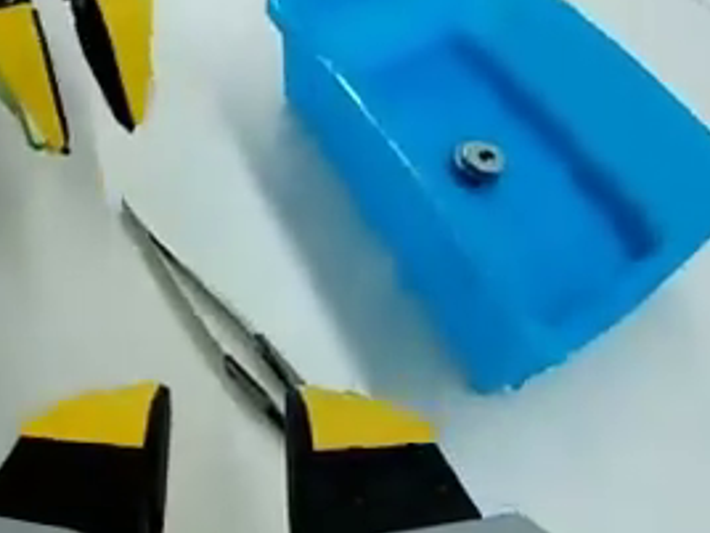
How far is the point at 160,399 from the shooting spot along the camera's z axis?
97 mm

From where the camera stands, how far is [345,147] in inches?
7.73

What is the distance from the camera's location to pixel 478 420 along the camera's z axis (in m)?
0.174

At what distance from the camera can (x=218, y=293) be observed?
7.28 inches

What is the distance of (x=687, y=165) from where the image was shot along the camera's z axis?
0.190 meters

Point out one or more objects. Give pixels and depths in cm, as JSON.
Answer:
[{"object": "blue container", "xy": [600, 269], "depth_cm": 20.6}, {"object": "metal tweezers", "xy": [200, 295], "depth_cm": 18.5}]

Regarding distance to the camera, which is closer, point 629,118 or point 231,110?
point 629,118

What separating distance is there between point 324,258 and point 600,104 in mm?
133

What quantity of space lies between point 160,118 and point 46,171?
0.055 meters

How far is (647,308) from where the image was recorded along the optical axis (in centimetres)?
20.0

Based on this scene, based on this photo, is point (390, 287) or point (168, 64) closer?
point (390, 287)

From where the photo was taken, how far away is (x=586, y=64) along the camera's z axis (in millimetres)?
215

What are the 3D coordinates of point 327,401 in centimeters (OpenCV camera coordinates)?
(-0.4, 2.6, 10.5)

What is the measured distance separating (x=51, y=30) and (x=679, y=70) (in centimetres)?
36.6

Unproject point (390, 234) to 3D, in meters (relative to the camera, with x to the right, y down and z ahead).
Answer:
(0.012, -0.011, 0.195)

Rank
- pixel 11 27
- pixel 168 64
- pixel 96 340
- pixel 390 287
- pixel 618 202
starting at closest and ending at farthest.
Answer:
pixel 11 27, pixel 96 340, pixel 390 287, pixel 618 202, pixel 168 64

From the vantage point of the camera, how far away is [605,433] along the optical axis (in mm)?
174

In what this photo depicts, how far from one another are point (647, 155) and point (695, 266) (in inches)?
2.13
